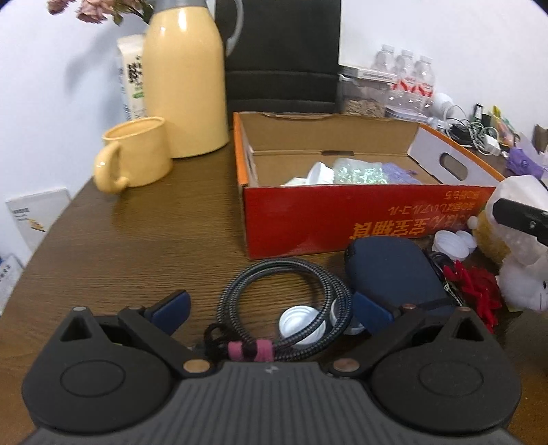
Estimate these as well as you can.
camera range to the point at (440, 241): 0.211 m
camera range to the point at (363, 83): 0.441 m
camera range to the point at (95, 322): 0.072 m
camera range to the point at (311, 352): 0.133 m
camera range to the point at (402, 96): 0.540 m
